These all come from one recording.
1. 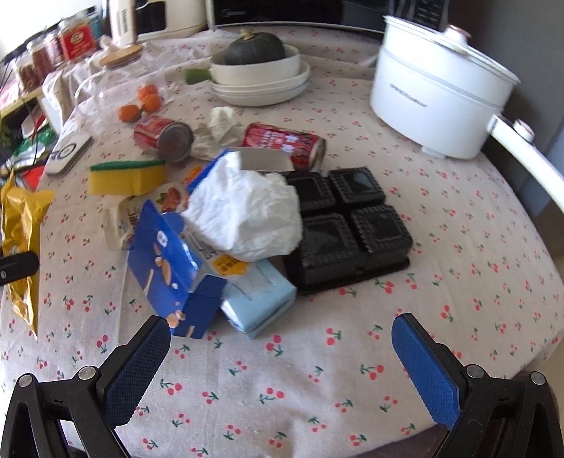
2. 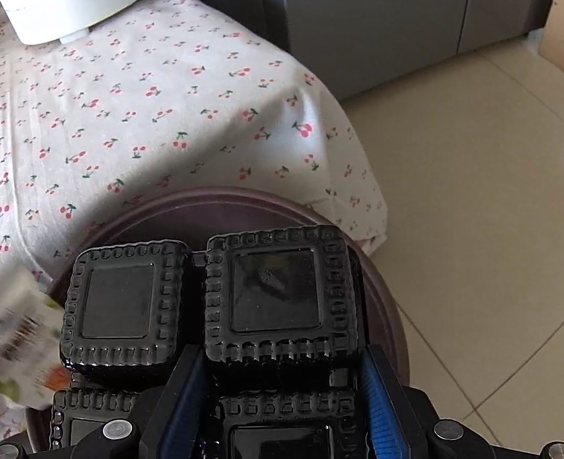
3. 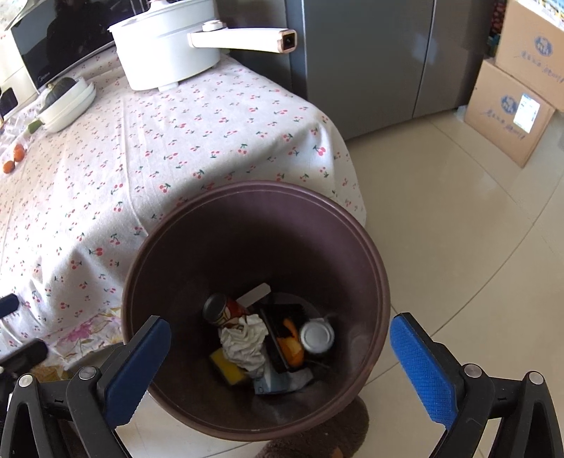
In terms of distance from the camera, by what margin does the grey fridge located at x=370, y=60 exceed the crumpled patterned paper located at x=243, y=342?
about 12.5cm
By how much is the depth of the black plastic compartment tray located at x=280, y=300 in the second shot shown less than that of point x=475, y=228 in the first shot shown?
12.8cm
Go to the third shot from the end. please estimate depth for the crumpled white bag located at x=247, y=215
about 14.3cm
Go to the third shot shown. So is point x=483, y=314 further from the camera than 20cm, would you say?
yes
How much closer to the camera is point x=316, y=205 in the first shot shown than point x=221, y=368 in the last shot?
12.9cm
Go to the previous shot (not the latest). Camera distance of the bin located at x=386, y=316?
about 22.3cm
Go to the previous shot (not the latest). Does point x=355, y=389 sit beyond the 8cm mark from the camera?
yes
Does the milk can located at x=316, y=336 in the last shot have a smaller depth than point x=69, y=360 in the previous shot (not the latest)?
no
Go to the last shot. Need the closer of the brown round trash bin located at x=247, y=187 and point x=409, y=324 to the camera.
point x=409, y=324
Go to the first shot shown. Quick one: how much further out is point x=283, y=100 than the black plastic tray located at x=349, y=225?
about 15.1cm
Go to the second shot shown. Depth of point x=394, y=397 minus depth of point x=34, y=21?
about -27.8cm
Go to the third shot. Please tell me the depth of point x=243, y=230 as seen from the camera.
about 32.7cm
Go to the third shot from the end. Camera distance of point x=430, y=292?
about 19.3cm
